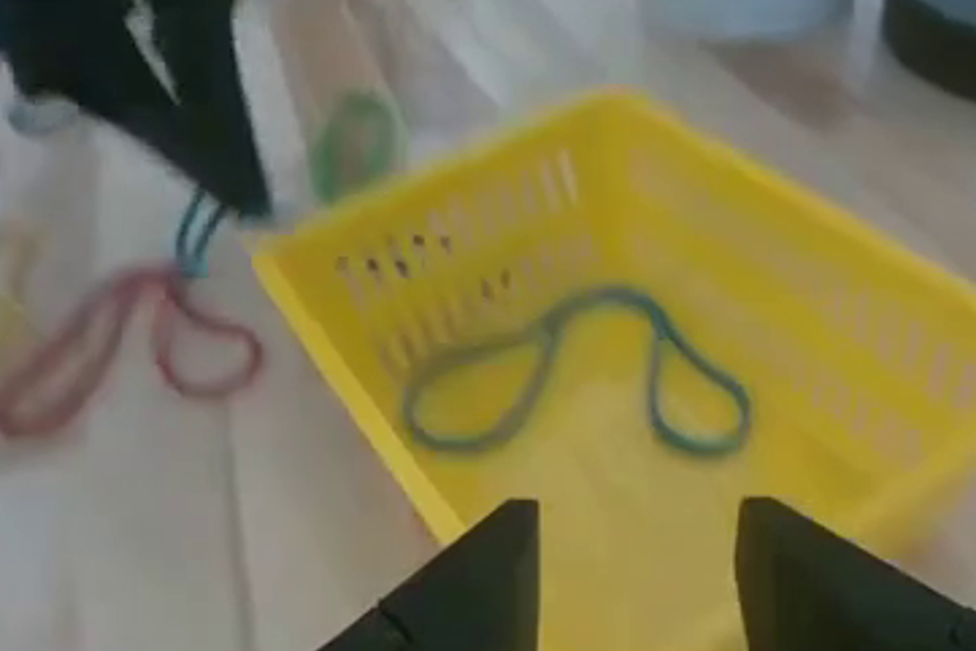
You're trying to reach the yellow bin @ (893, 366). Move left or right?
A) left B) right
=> B
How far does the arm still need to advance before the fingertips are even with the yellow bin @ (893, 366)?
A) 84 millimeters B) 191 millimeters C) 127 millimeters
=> A
